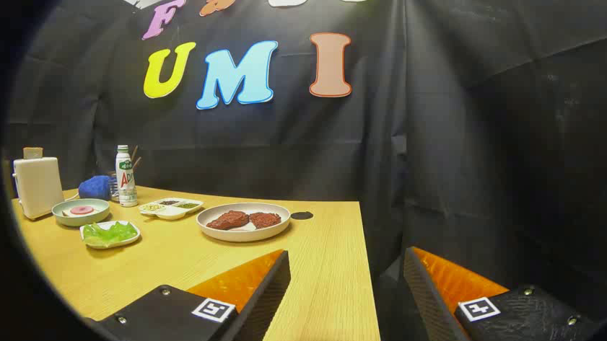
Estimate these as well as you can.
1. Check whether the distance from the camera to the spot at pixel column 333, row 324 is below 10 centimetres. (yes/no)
no
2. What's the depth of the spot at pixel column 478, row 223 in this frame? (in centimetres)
It's 50.7 centimetres away.
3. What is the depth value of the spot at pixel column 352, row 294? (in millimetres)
254 millimetres from the camera.
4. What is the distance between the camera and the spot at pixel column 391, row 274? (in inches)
The spot at pixel column 391, row 274 sits about 25.1 inches away.
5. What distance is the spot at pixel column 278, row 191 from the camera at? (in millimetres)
I'd estimate 769 millimetres.
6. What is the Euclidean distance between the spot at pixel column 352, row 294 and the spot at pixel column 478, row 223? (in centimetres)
49.1 centimetres
